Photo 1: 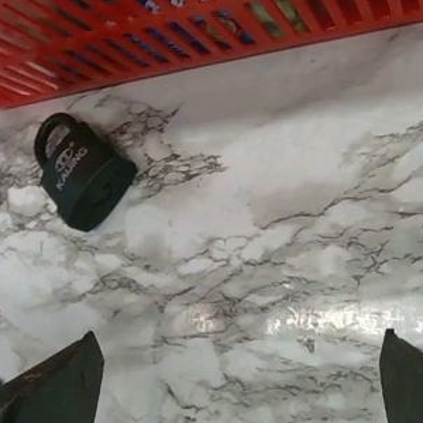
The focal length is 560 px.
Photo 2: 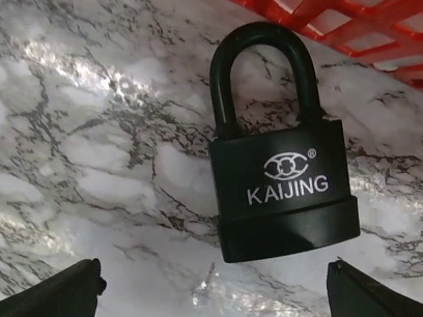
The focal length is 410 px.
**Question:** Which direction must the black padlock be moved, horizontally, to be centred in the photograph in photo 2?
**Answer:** left

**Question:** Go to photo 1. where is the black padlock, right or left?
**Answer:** left

